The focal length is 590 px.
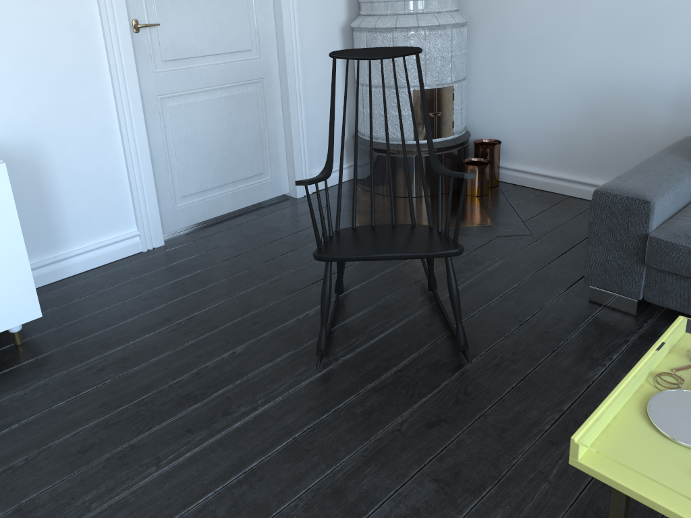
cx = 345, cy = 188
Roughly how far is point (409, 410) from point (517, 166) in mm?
2306

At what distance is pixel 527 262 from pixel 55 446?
2017mm

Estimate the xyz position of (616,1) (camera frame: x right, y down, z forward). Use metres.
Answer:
(1.42, -0.98, 3.11)

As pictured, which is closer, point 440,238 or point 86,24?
point 440,238

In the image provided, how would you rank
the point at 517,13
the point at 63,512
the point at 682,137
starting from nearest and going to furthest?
the point at 63,512 < the point at 682,137 < the point at 517,13

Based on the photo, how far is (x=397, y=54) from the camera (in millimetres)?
2512

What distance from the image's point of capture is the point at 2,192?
208cm

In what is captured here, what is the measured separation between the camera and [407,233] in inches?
89.2

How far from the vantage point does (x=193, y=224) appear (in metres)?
3.43

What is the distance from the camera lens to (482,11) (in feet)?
12.1

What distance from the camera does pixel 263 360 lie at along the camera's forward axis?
2127mm

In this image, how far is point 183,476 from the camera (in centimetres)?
163

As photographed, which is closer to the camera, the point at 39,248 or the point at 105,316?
the point at 105,316

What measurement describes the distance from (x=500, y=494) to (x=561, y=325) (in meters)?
0.88

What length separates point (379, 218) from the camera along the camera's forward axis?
336 cm

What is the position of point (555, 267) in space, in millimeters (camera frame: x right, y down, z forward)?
(955, 360, 2699)

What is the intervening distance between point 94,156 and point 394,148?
5.52ft

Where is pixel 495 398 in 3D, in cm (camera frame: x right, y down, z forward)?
(47, 66, 187)

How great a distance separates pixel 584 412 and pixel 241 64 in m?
2.48

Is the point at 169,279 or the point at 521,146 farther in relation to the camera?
the point at 521,146

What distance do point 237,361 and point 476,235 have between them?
147 cm

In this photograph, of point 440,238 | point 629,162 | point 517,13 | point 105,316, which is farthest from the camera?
point 517,13

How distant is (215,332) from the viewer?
232 cm
